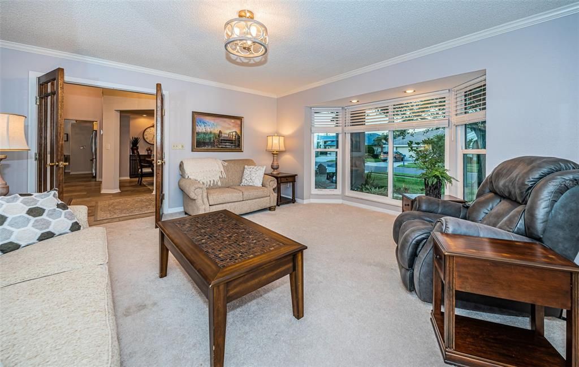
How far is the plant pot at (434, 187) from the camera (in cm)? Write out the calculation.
Edges: (435, 179), (435, 198)
Physical size ≈ 23.5 cm
Size in the image = 198 − 179 = 19 px
Focal length ≈ 250 px
Depth = focal length × physical size / size in the image = 250 × 23.5 / 19 = 309.2 cm
